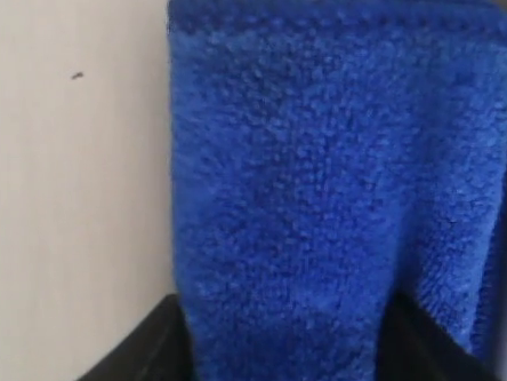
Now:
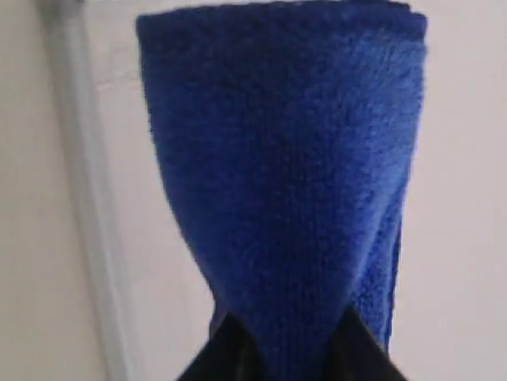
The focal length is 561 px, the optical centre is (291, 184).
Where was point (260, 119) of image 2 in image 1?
moved
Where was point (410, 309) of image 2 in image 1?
out of view
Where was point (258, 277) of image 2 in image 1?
moved
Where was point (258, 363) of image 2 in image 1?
on the gripper
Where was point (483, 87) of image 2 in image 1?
out of view
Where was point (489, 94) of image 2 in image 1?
out of view
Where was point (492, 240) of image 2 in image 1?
out of view
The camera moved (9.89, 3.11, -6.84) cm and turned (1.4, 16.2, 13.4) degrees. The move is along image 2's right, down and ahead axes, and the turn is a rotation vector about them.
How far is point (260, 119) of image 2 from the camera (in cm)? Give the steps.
In image 1: it moved, so can't triangulate
Depth by eye ≈ 9.2 cm
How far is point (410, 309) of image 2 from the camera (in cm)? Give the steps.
In image 1: out of view, so can't triangulate
Depth by eye ≈ 34.2 cm
